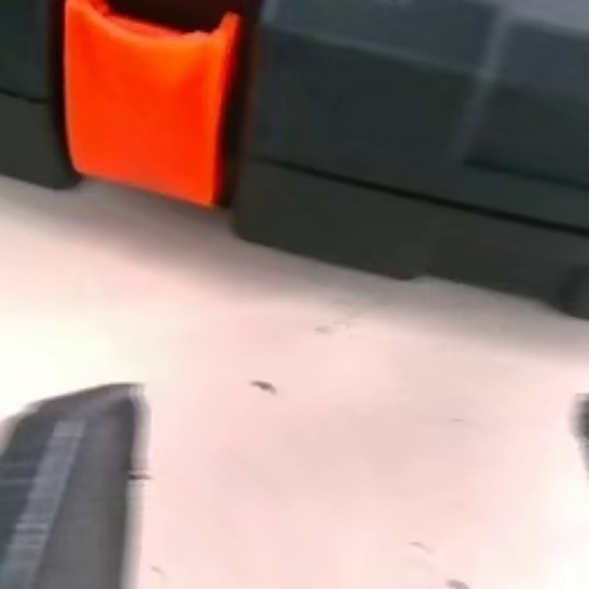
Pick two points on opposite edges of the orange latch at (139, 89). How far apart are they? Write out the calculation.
Real size ≈ 2.9 cm
Edges: (65, 80), (225, 100)
Size in the image = √((225 - 65)² + (100 - 80)²) = 161 px
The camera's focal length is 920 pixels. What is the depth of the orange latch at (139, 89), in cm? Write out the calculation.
Depth = focal length × real size / size in the image = 920 × 2.9 / 161 = 16.6 cm
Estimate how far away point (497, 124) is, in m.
0.154
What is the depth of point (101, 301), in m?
0.182
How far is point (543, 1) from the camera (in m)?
0.152
